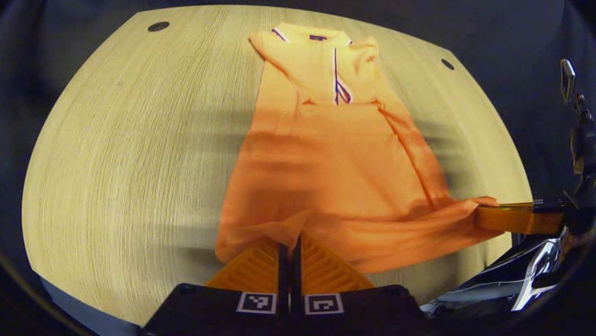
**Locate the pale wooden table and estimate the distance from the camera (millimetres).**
x=139, y=152, 228 millimetres

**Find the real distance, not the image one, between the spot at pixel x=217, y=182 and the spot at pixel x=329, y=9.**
610 millimetres

